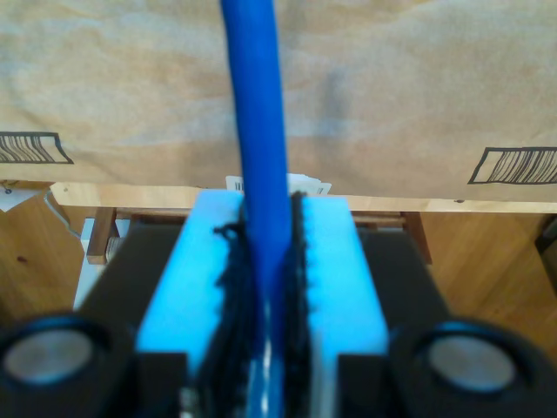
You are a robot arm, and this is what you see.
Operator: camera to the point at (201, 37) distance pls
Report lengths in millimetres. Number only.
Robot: 297
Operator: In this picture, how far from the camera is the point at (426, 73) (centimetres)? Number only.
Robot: 31.7
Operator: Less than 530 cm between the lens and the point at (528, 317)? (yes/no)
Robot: yes
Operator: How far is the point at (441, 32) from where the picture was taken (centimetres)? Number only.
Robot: 30.4
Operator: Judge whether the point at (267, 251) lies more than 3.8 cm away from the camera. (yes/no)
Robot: yes
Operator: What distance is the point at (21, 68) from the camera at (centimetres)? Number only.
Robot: 30.5
